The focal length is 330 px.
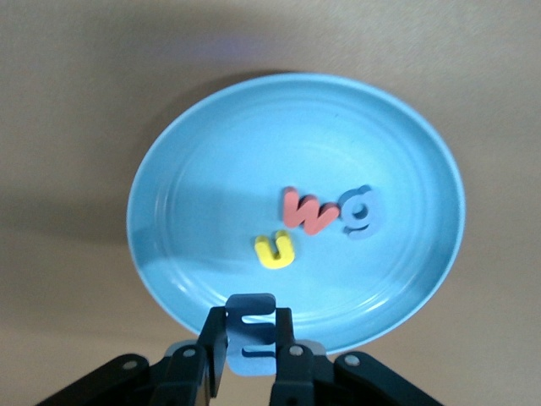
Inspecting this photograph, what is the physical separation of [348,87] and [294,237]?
0.099m

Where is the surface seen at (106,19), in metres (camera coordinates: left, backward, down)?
(0.082, -0.160, -0.091)

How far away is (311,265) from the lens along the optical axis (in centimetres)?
22.2

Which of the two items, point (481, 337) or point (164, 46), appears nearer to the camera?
point (164, 46)

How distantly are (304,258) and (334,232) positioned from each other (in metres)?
0.027

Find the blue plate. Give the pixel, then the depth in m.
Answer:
(186, 169), 0.187 m

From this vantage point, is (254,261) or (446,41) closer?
(446,41)

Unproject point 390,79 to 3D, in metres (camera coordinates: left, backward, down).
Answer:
(-0.063, -0.172, -0.066)

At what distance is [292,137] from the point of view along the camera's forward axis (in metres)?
0.181

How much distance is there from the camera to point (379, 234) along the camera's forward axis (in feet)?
0.689

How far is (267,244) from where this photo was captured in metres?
0.210

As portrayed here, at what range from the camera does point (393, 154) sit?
0.182m

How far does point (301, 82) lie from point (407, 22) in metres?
0.063

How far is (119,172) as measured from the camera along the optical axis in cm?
19.8

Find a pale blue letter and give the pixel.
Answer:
[251,333]

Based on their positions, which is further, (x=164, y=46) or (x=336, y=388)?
(x=164, y=46)

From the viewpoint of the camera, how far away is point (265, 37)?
0.535ft

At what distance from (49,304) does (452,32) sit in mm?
321

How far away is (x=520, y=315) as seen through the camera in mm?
251
